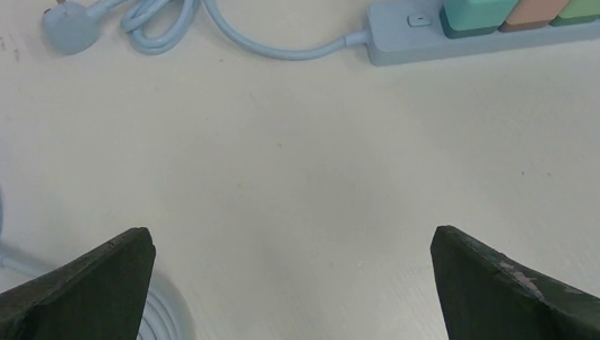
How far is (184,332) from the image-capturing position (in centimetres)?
32.5

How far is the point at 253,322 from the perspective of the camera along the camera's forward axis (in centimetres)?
32.9

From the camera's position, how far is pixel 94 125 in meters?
0.361

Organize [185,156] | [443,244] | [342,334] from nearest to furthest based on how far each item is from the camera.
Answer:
[443,244] < [342,334] < [185,156]

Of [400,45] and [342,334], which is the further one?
[400,45]

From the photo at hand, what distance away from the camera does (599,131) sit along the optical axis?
38.4 centimetres

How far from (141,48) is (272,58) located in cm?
10.1

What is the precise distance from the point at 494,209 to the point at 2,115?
1.216 ft

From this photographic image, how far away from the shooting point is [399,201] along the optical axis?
359 millimetres

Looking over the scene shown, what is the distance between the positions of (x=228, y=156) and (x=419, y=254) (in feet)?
0.510

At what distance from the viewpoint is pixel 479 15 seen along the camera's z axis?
339mm

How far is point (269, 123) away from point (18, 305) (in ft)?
0.953

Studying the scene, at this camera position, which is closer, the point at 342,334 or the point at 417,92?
the point at 342,334

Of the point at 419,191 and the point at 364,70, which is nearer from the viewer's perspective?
the point at 419,191

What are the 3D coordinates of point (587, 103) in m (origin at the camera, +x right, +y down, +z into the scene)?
(0.229, -0.053, 0.390)

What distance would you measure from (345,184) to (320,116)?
56 millimetres

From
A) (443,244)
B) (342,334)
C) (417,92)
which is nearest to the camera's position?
(443,244)

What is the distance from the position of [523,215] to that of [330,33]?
20.4cm

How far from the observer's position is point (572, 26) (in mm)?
377

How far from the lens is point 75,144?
0.357 metres

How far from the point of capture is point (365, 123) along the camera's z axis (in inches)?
14.73

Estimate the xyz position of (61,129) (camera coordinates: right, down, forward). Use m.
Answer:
(-0.176, -0.030, 0.359)

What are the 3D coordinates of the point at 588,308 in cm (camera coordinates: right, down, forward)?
(5.0, 2.4, 8.4)
